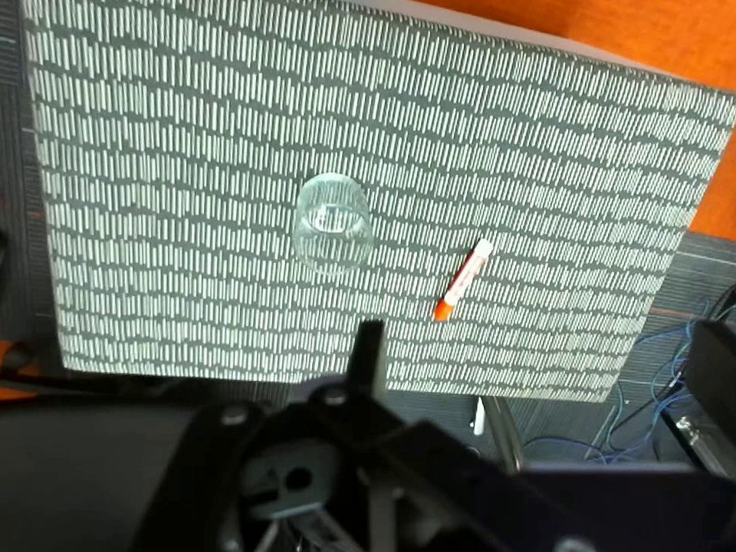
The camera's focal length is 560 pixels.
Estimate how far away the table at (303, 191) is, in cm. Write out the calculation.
Real span ~ 73.7 cm
Edges: (41, 175), (693, 215)
Span in pixels = sqrt((693 - 41)**2 + (215 - 175)**2) = 653 px
Distance = focal length * real span / span in pixels = 560 * 73.7 / 653 = 63.2 cm
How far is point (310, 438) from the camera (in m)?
0.111
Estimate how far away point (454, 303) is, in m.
0.706
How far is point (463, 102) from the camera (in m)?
0.592
